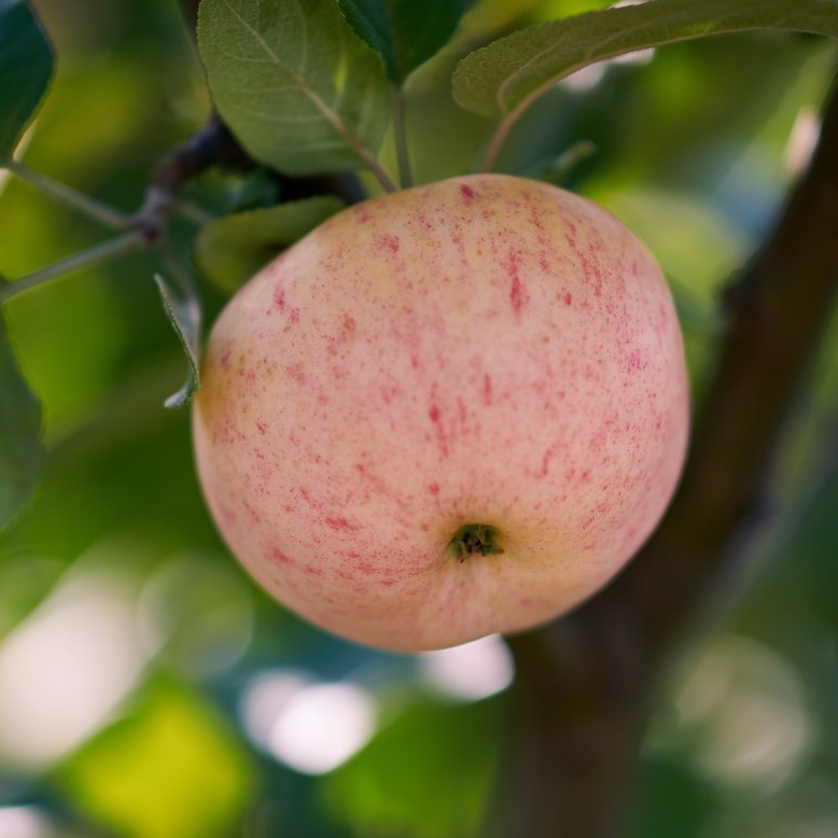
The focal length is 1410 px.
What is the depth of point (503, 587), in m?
0.21
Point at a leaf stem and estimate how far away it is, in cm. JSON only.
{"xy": [73, 264], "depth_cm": 22.3}
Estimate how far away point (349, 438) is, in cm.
18.7
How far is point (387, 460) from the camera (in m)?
0.19
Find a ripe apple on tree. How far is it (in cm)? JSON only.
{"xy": [446, 411], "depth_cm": 18.5}
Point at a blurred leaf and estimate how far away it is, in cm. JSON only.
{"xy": [256, 238], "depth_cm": 22.0}
